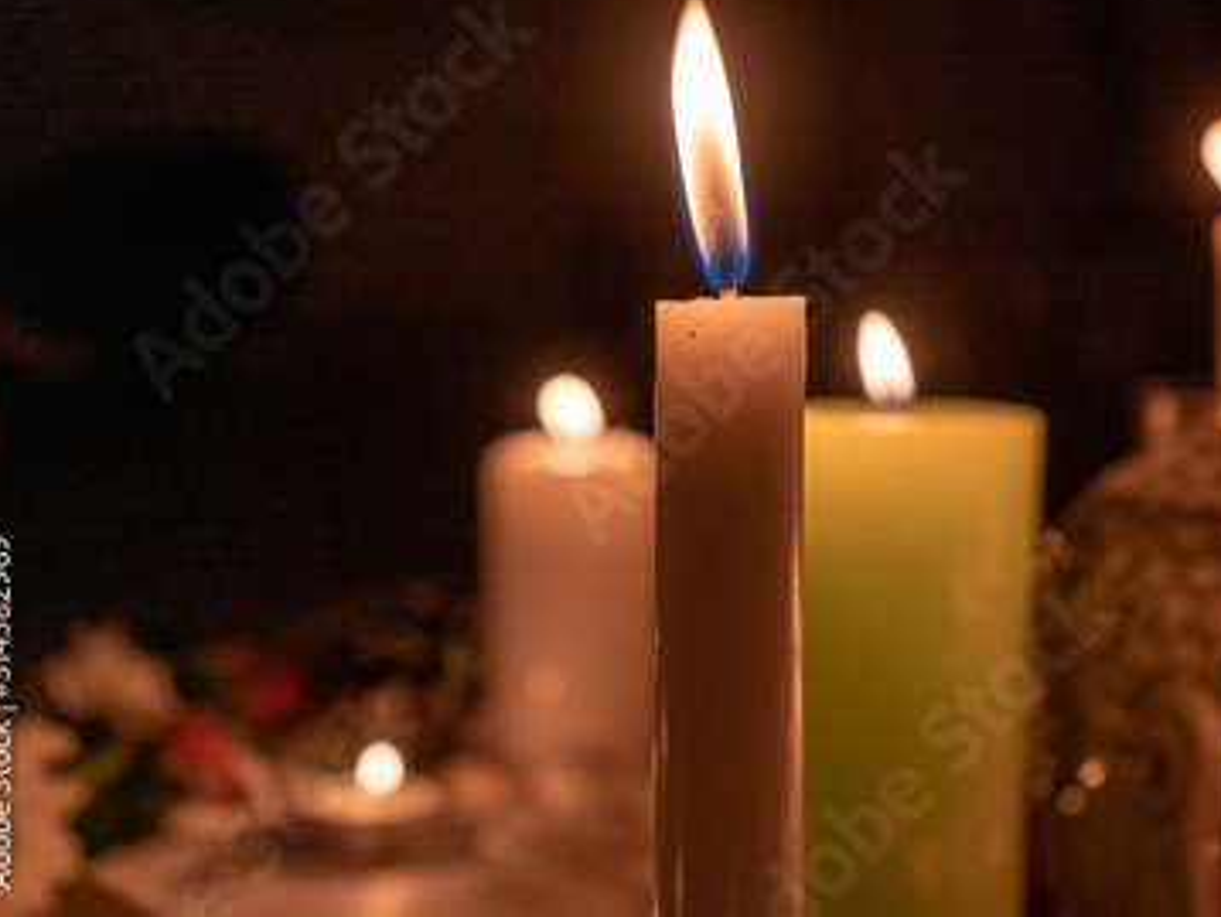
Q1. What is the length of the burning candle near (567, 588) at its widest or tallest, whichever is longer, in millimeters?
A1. ~109 mm

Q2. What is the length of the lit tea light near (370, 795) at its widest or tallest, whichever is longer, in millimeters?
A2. ~36 mm

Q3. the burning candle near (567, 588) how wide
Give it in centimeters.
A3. ~4.7 cm

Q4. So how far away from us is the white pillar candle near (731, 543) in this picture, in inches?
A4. ~17.5 in

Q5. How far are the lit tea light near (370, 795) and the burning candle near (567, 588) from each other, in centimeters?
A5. ~9.9 cm

